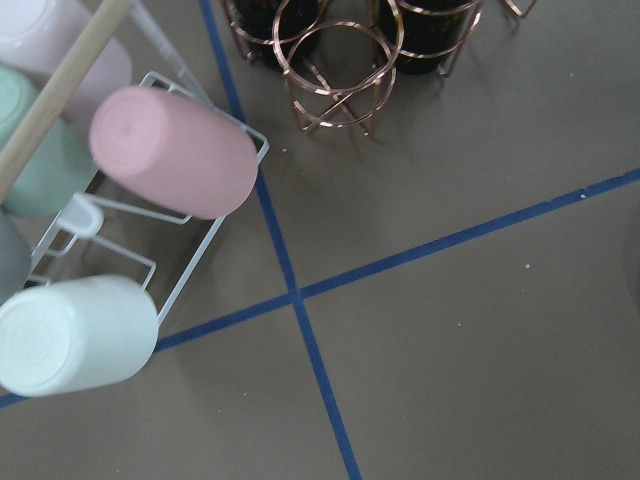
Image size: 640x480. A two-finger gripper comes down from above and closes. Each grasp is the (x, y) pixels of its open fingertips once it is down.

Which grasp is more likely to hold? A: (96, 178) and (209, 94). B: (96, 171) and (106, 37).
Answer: A

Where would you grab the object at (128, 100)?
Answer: [[135, 206], [174, 84]]

